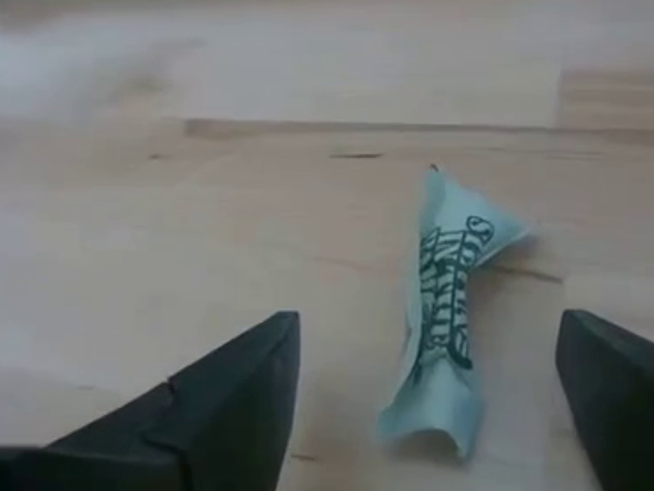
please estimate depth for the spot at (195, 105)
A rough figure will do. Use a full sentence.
The spot at (195, 105) lies at roughly 19 cm from the camera.
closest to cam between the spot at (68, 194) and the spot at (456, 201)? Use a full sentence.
Looking at the spot at (68, 194) and the spot at (456, 201), what sits nearer the lens is the spot at (456, 201).
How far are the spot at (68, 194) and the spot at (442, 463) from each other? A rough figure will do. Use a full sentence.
The 3D distance between the spot at (68, 194) and the spot at (442, 463) comes to 13 cm.
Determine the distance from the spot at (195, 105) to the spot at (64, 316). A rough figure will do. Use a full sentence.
The spot at (64, 316) lies at a distance from the spot at (195, 105) of about 8 cm.
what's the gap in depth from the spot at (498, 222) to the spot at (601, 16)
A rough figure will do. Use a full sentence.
How much farther the spot at (601, 16) is than the spot at (498, 222) from the camera: 4 cm.
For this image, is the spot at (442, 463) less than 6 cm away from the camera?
No
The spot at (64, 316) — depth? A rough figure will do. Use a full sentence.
The image puts the spot at (64, 316) at a depth of 15 cm.
